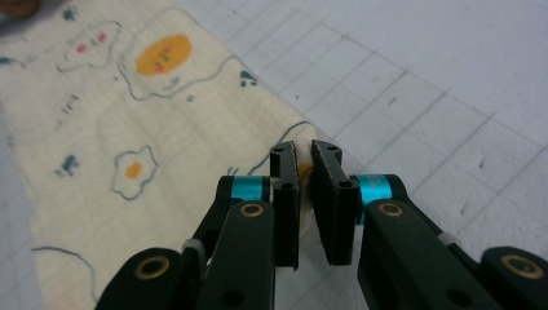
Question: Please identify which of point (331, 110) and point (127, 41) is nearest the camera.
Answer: point (331, 110)

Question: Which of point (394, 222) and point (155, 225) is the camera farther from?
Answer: point (155, 225)

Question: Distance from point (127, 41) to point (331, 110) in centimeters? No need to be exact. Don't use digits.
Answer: seventeen centimetres

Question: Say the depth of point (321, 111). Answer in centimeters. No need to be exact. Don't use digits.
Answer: thirteen centimetres

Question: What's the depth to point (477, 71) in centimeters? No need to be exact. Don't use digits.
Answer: twelve centimetres

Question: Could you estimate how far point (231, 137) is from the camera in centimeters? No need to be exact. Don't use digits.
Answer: thirteen centimetres

